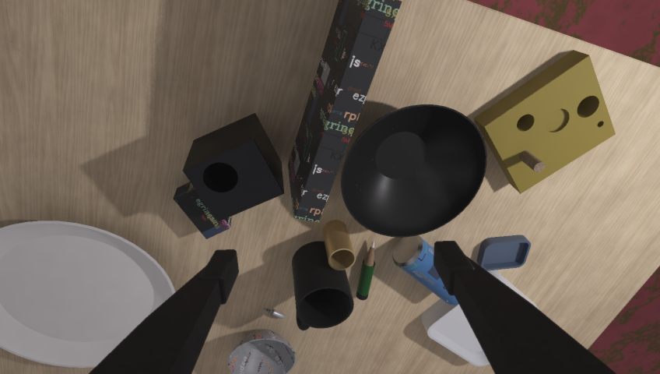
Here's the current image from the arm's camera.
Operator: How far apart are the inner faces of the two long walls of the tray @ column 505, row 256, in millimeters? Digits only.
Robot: 48
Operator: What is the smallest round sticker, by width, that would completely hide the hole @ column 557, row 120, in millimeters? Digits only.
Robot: 31
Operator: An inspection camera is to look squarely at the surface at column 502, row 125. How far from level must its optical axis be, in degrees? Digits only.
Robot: 90
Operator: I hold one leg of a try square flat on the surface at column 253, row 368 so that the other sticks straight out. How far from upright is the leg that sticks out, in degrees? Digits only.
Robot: 57
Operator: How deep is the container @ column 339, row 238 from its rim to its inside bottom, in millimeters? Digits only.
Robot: 58
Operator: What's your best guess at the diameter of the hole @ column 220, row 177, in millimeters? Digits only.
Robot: 36
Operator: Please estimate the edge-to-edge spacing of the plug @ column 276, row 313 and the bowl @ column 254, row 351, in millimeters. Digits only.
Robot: 23
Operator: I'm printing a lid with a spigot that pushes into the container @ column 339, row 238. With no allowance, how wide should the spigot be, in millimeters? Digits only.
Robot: 32
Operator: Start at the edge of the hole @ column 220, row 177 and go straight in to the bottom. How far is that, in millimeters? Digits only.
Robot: 40
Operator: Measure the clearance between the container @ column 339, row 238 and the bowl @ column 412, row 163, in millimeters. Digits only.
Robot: 34
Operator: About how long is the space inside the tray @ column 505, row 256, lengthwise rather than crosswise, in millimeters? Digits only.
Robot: 68
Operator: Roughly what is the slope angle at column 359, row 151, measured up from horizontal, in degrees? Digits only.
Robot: 44
